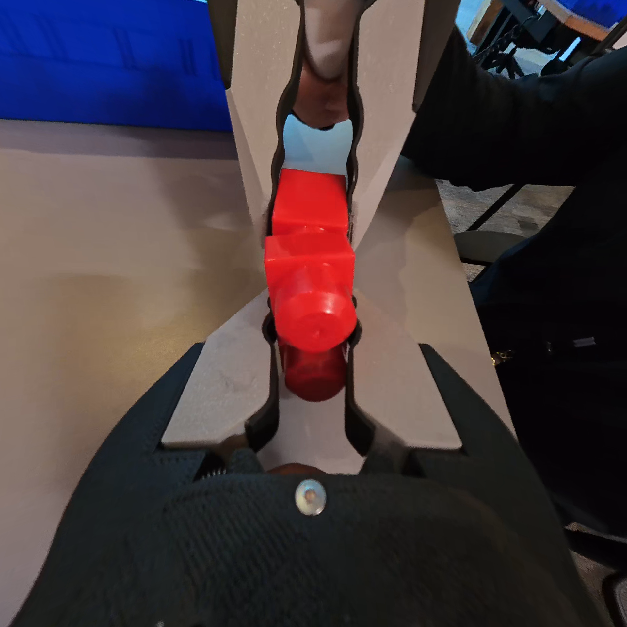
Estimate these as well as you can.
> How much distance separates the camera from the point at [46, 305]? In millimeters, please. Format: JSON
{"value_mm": 175}
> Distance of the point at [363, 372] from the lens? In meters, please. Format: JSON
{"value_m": 0.082}
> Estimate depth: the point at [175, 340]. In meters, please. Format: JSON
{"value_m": 0.185}
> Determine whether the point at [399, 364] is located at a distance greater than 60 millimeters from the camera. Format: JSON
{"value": true}
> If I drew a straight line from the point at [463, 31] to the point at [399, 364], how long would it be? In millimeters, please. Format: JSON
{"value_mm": 4928}
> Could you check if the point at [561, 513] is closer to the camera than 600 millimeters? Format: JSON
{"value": true}
